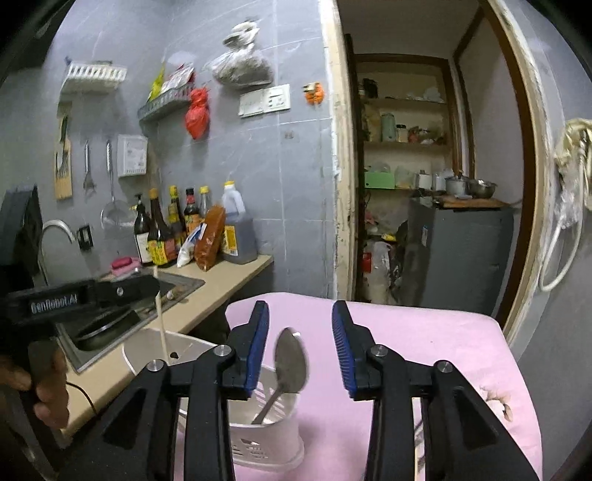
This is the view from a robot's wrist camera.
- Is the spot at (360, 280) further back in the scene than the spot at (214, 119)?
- yes
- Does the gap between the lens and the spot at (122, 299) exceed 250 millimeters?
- no
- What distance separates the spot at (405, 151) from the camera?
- From the lens, the spot at (405, 151) is about 1628 millimeters away.
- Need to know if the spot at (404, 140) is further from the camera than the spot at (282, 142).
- yes
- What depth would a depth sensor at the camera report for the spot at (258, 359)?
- The spot at (258, 359) appears at a camera distance of 82 millimeters.
